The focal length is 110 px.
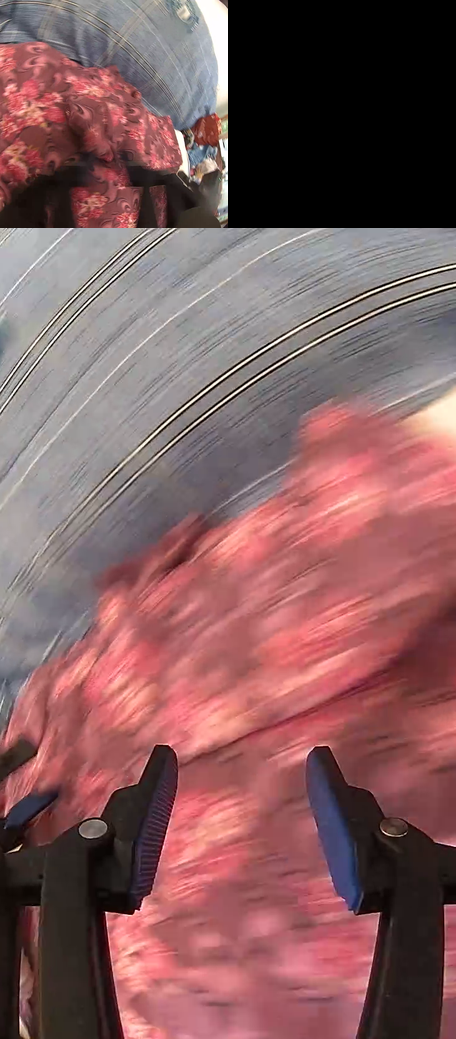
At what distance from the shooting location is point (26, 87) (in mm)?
90

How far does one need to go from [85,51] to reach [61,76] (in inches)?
3.76

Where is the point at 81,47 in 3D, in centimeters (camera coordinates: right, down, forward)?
(-6.4, -13.5, 18.3)

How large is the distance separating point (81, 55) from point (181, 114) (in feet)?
1.423

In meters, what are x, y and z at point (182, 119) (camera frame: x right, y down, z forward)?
(0.317, 0.025, 0.426)

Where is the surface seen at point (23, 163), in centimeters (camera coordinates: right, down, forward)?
(-8.0, 4.4, 6.3)

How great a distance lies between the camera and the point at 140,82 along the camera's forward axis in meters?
0.271

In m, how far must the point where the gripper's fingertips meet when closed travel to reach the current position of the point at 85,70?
0.128

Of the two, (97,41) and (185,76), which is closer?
(97,41)

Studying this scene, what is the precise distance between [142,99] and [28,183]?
31.7 cm

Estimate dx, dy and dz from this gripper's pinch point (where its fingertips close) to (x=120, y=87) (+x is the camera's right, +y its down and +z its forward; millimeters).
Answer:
(22, -94, 96)

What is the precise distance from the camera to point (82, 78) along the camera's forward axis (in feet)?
0.526

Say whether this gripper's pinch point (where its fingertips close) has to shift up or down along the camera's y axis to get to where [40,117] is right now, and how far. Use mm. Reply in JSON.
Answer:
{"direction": "up", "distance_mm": 34}

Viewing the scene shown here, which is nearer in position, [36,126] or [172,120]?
[36,126]

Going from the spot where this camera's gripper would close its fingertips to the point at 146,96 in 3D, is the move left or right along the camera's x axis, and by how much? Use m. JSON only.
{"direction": "right", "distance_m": 0.101}

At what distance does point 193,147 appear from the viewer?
56.6cm

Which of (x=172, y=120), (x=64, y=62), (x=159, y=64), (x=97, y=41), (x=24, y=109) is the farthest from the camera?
(x=172, y=120)

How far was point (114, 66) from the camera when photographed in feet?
0.745

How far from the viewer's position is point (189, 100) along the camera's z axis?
35.8 centimetres

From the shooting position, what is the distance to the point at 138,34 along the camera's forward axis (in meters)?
0.191

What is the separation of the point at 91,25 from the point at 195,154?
33.32 inches

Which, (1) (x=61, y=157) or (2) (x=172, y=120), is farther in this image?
(2) (x=172, y=120)

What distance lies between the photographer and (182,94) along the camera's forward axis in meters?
0.331

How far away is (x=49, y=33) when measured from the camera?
0.458 feet

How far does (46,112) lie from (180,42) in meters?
0.354

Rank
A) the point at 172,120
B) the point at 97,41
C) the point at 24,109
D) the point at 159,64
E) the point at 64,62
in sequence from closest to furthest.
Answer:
the point at 24,109 → the point at 64,62 → the point at 97,41 → the point at 159,64 → the point at 172,120

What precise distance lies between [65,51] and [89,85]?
3.98 inches
